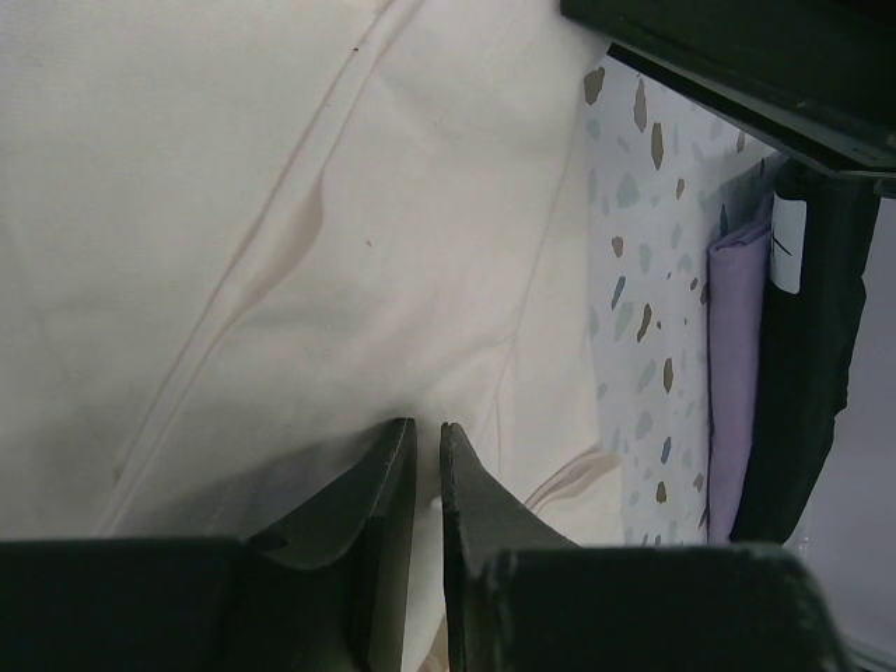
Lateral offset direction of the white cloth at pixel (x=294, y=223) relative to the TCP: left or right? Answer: left
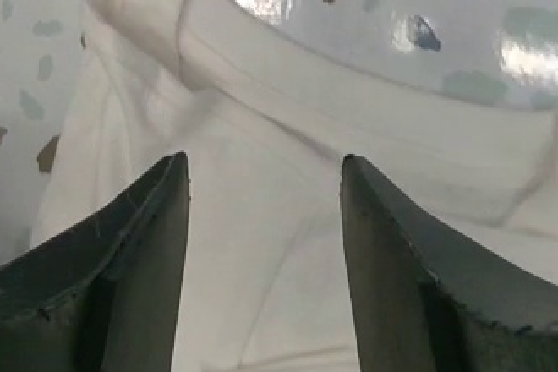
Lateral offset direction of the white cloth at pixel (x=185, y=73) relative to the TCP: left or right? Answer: left
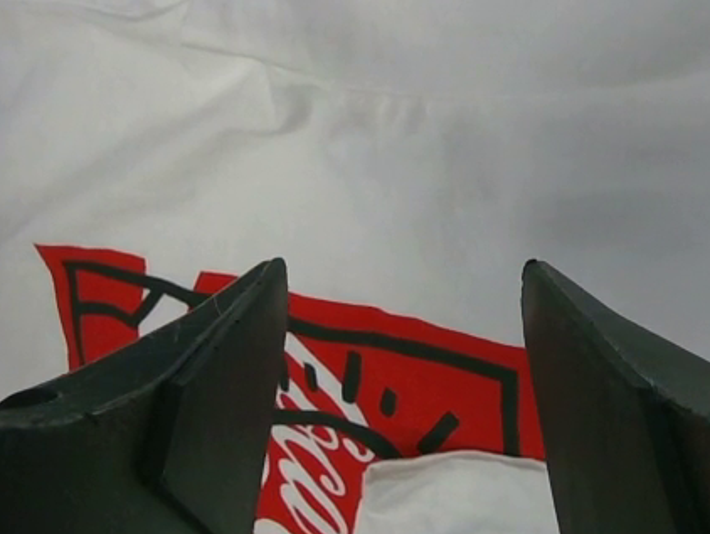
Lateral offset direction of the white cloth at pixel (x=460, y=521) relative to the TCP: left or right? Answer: right
